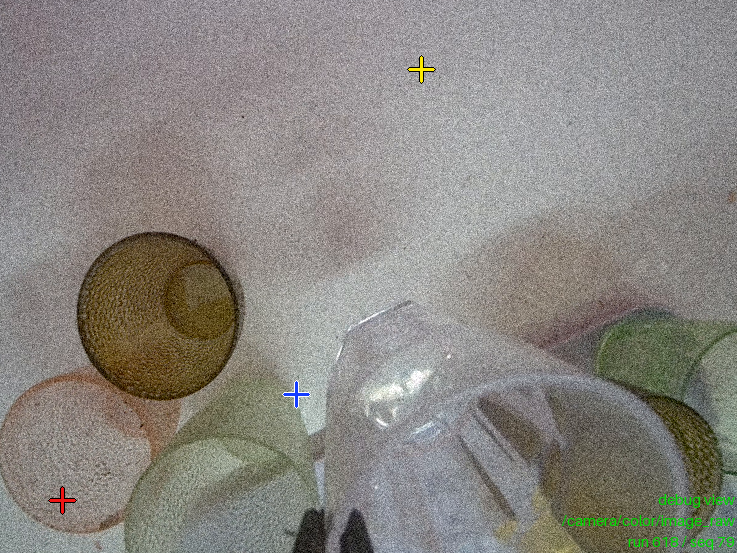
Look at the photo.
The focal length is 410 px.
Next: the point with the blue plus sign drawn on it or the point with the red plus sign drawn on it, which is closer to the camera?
the point with the red plus sign drawn on it

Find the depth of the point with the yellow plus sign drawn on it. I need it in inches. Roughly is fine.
11 inches

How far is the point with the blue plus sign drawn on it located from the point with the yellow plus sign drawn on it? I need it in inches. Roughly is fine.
8 inches

